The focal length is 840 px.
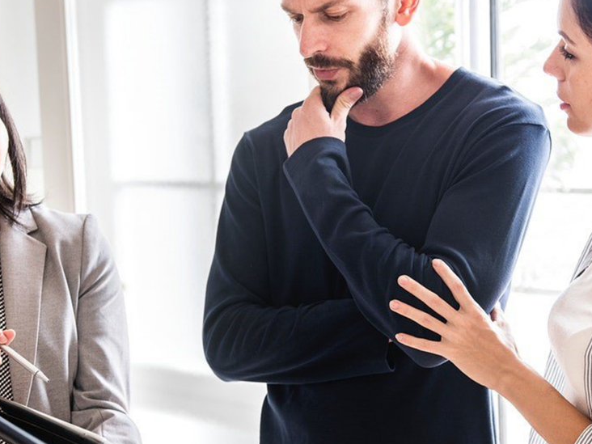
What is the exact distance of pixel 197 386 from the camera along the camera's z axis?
2.32 metres

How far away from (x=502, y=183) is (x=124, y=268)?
151 centimetres

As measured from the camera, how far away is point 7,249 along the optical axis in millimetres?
1523

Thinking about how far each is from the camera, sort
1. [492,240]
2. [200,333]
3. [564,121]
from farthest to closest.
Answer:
1. [200,333]
2. [564,121]
3. [492,240]

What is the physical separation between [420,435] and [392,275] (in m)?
0.29

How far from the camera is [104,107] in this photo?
2439 millimetres

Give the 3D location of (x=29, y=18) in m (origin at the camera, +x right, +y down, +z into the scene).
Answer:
(-0.82, -0.63, 2.58)

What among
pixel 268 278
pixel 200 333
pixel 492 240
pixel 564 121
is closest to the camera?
pixel 492 240

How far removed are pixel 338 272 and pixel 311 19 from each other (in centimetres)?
41

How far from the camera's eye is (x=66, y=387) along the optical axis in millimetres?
1504

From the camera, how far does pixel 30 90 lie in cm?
262

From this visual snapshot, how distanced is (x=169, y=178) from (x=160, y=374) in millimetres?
566

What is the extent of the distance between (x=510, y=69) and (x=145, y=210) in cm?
113

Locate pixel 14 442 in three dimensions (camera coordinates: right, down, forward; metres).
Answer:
(-0.30, 0.24, 0.92)

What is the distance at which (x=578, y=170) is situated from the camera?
66.6 inches

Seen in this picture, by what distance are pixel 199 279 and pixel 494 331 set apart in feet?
4.27

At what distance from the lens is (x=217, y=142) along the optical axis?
2.20 m

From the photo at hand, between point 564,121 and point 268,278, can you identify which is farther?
point 564,121

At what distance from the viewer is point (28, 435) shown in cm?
93

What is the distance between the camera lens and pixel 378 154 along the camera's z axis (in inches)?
53.1

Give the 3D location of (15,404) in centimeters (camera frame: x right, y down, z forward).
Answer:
(-36, 23, 110)

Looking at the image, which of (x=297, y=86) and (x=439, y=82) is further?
(x=297, y=86)

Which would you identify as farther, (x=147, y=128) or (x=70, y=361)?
(x=147, y=128)
